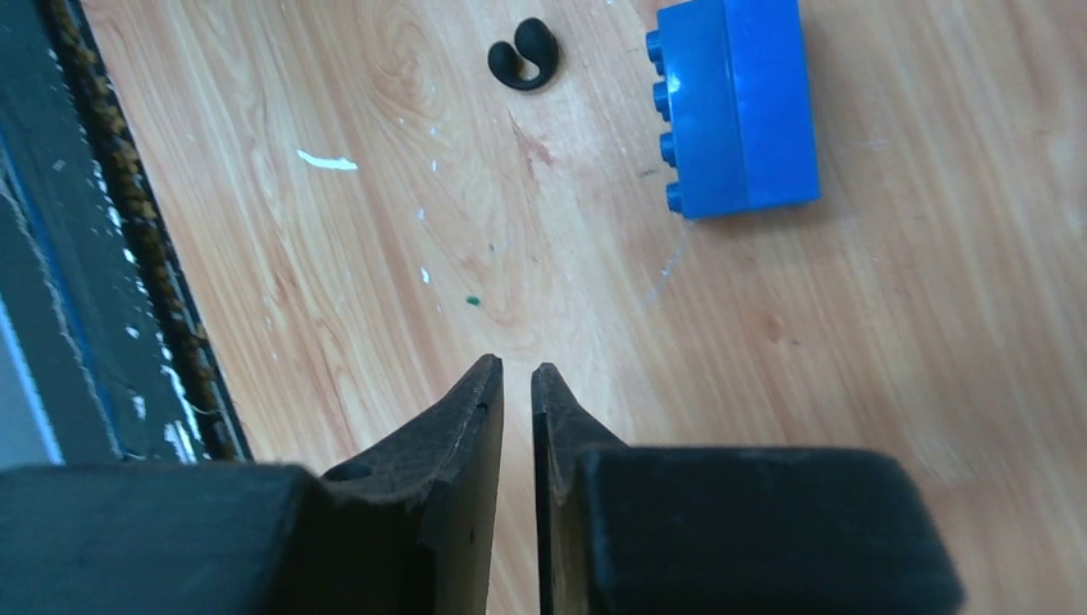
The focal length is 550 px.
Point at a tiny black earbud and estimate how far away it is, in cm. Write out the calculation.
Pixel: (533, 39)
Endpoints: (499, 80), (553, 37)
Size in pixels = √((553 - 499)² + (80 - 37)²) = 69 px
Actual size ≈ 2.5 cm
Distance from the camera = focal length · actual size / size in pixels = 550 · 2.5 / 69 = 19.9 cm
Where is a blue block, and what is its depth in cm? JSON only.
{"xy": [726, 44], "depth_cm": 15.9}
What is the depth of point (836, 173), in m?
0.181
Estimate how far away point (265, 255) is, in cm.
26.9
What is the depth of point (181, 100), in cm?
27.6
